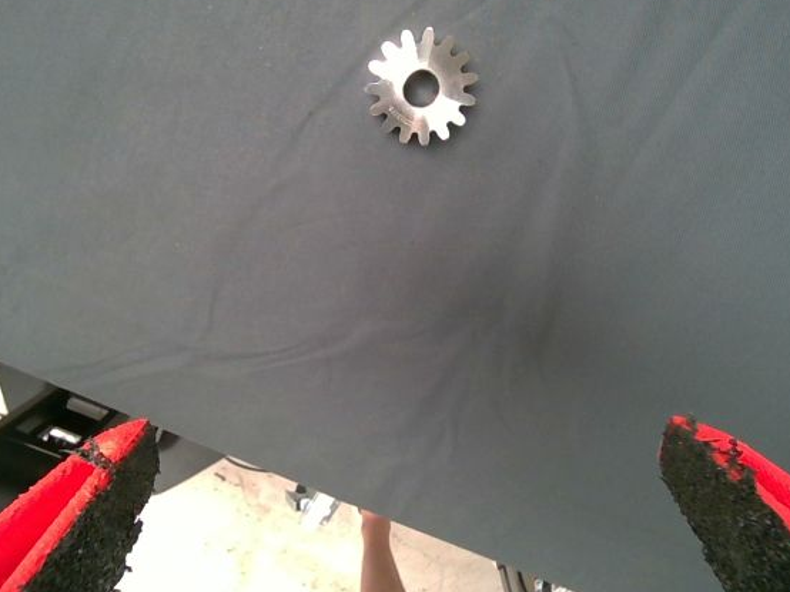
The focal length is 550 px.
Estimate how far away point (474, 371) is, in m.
0.34
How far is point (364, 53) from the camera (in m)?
0.27
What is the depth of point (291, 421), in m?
0.36
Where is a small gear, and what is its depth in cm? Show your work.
Location: (407, 59)
Opposite edges: (382, 47), (459, 125)
Size in the image = √((459 − 382)² + (125 − 47)²) = 110 px
Real size ≈ 5.4 cm
Distance = focal length × real size / size in the image = 550 × 5.4 / 110 = 27.0 cm
